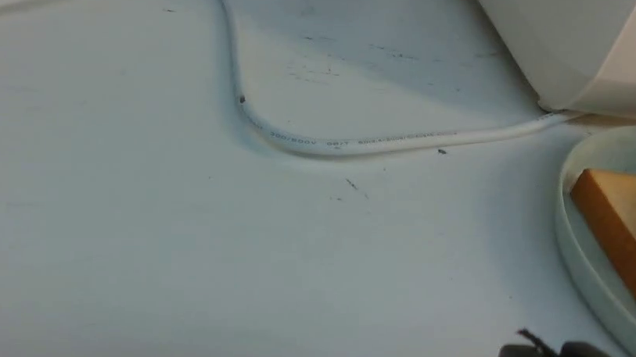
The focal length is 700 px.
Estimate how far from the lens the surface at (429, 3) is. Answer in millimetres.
486 millimetres
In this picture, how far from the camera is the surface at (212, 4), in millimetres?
413 millimetres
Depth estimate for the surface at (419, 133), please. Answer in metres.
0.375 metres
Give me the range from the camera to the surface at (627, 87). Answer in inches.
14.8 inches
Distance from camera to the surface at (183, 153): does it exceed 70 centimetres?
no
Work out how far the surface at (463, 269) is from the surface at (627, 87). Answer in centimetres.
14.4 centimetres
